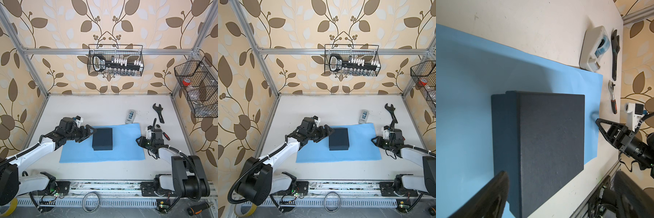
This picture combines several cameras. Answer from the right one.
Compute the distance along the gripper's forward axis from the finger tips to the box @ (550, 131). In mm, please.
66
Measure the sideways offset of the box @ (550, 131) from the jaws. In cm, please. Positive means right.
-1.4
